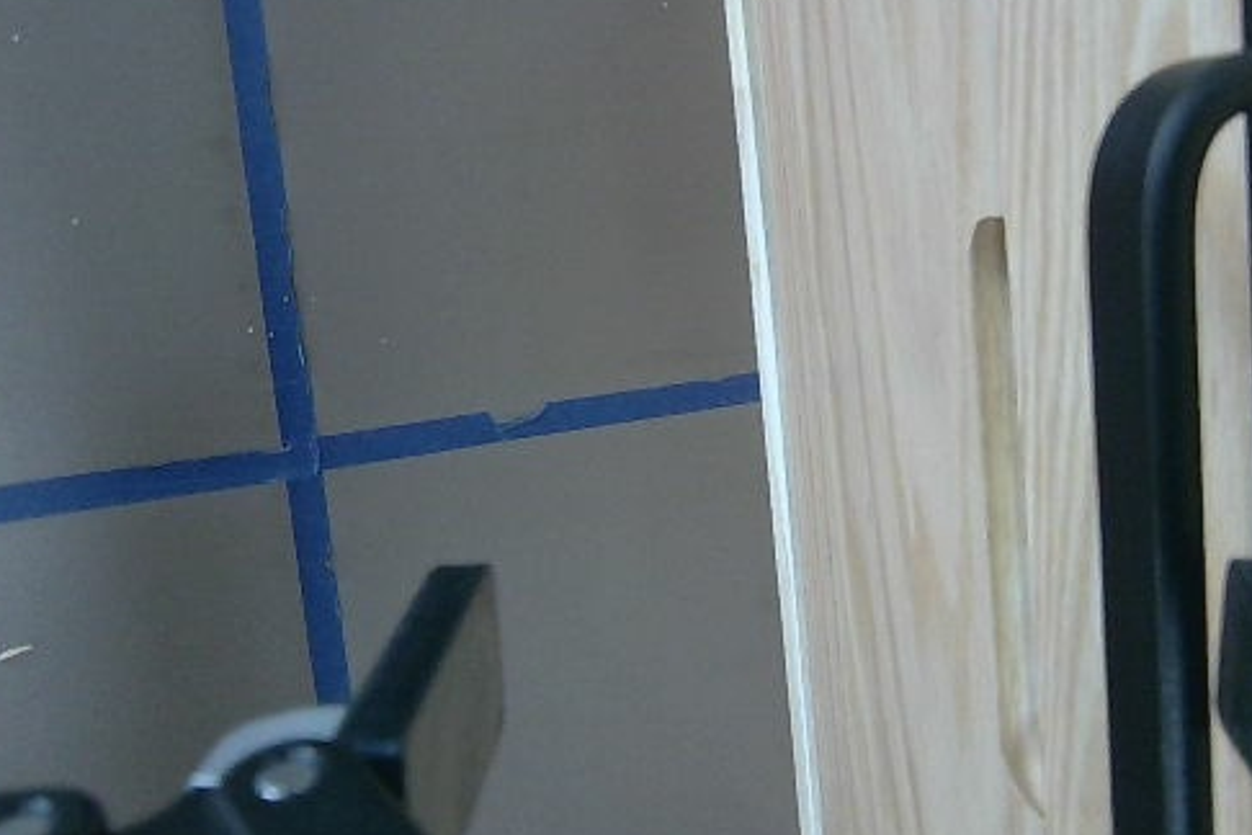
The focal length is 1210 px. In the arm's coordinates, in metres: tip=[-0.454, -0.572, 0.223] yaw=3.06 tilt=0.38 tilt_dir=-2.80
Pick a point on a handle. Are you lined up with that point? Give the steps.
Handle: at (1157, 465)
Where the gripper would land: (579, 401)
Error right in the picture ≈ 0.026 m
Error up in the picture ≈ 0.020 m, after correcting for the viewing angle (in raw pixels, the point is below the landing spot)
Picture right, in the arm's axes = (cos(yaw), sin(yaw)) = (cos(3.06), sin(3.06)) = (-0.997, 0.082)
Picture up, in the arm's axes = (-sin(yaw), cos(yaw)) = (-0.082, -0.997)
Move = error right * picture right + error up * picture up = 0.026 * (-0.997, 0.082) + 0.020 * (-0.082, -0.997) = (-0.028, -0.018) m
Goal = tip + move = (-0.454, -0.572) + (-0.028, -0.018) = (-0.482, -0.590) m
Length of the move = sqrt((-0.028)^2 + (-0.018)^2) = 0.033 m
Lined up (within 0.02 m)? 0.033 >= 0.02, so no
